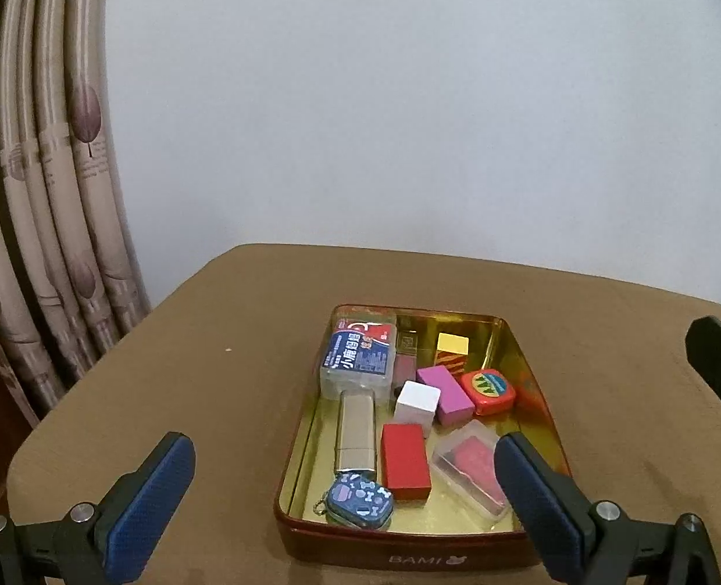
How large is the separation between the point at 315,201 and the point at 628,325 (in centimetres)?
58.0

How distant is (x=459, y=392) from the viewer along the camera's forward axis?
0.955 feet

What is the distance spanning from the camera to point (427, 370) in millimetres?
314

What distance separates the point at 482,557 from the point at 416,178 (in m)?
0.57

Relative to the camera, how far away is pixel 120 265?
705 millimetres

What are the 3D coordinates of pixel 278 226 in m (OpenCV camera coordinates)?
(-0.159, -0.132, 0.682)

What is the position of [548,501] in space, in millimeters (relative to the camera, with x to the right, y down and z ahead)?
(47, 49, 67)

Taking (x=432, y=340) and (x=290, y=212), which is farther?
(x=290, y=212)

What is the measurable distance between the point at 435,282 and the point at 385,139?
260 mm

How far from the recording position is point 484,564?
0.515ft

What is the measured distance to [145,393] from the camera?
298 millimetres

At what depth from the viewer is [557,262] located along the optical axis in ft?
2.03

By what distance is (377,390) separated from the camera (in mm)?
283

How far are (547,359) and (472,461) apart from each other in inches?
7.86

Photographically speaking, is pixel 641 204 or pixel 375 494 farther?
pixel 641 204

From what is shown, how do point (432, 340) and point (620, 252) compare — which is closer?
point (432, 340)

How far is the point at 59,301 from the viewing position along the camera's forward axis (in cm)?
55.3
